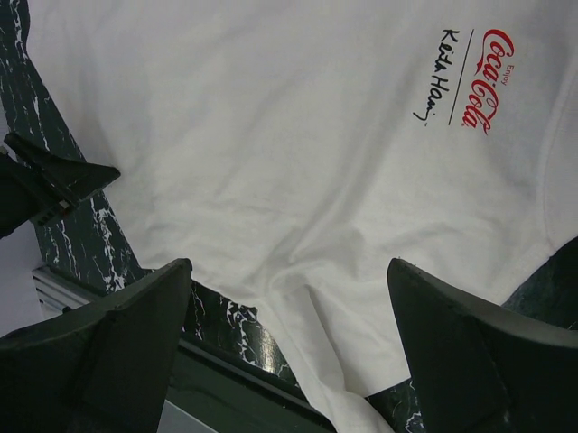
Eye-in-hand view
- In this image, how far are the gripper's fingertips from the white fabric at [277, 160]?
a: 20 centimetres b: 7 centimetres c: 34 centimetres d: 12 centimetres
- a
